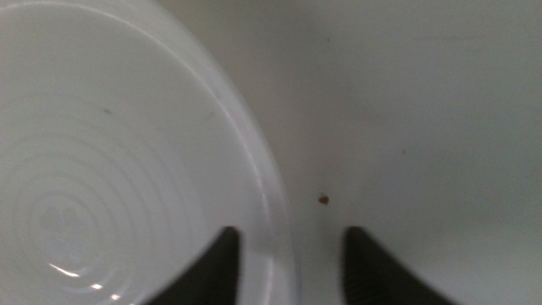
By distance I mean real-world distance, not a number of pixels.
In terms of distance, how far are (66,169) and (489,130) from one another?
13.8 cm

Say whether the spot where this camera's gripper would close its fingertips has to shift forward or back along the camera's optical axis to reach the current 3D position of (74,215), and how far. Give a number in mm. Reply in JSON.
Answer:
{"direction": "forward", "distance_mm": 23}

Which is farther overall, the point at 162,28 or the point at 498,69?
the point at 162,28

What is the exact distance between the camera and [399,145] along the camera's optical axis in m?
0.111

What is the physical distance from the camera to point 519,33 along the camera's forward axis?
0.325 ft

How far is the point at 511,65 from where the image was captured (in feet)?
0.331

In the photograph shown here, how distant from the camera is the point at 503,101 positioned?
103mm

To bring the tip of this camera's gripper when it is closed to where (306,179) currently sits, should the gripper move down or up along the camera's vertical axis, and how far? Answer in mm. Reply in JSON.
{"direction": "up", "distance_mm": 24}

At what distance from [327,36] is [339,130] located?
1.08 inches

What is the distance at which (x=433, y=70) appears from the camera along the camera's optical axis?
0.347 ft

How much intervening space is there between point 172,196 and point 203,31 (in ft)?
0.182

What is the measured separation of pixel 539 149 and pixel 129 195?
0.414 feet

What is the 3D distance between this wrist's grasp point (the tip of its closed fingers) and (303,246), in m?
0.007

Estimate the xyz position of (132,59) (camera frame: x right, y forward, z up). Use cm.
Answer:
(-4.4, 12.6, 3.1)

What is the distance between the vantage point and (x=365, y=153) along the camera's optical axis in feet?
0.374

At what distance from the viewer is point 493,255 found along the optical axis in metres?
0.110

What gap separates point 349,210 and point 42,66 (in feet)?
0.380

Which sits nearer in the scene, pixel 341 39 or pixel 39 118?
pixel 341 39

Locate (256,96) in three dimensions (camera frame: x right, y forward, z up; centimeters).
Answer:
(-0.3, 11.9, 1.8)

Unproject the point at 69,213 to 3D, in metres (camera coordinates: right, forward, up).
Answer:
(-0.073, 0.142, -0.022)

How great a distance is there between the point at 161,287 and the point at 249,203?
0.152 feet

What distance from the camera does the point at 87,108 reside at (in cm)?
13.3

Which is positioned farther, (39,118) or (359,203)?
(39,118)

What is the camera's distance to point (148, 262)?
0.137 metres

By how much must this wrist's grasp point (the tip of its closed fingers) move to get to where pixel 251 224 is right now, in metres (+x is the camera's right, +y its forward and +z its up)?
(-0.012, 0.006, 0.009)
